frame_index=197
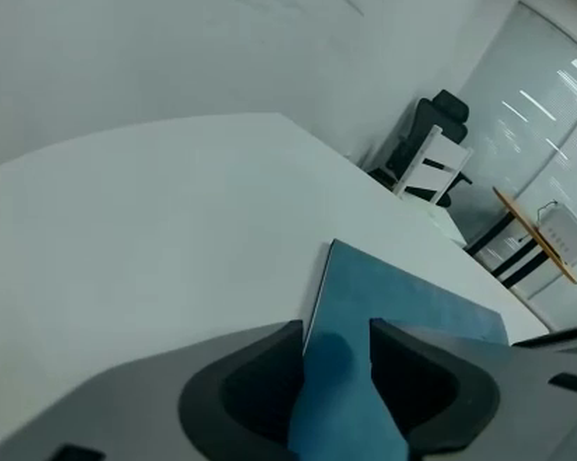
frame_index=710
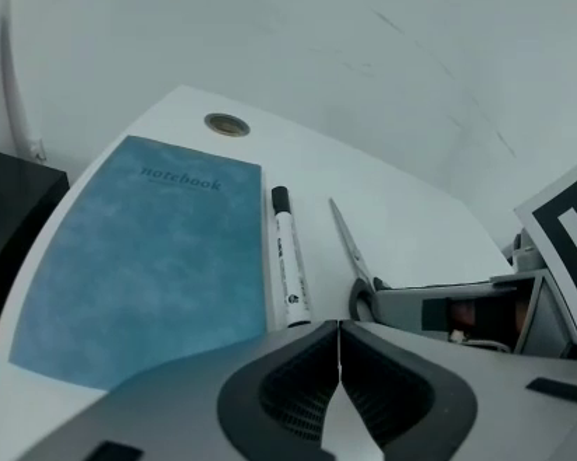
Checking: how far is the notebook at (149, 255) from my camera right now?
Somewhere near 131 millimeters.

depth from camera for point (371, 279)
About 199 millimeters from the camera.

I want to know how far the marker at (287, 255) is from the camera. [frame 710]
Depth: 182 millimeters.

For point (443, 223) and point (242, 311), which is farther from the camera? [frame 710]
Point (443, 223) is farther.

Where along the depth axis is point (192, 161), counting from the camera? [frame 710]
Its depth is about 201 millimeters.

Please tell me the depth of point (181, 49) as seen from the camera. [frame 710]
About 415 millimeters.

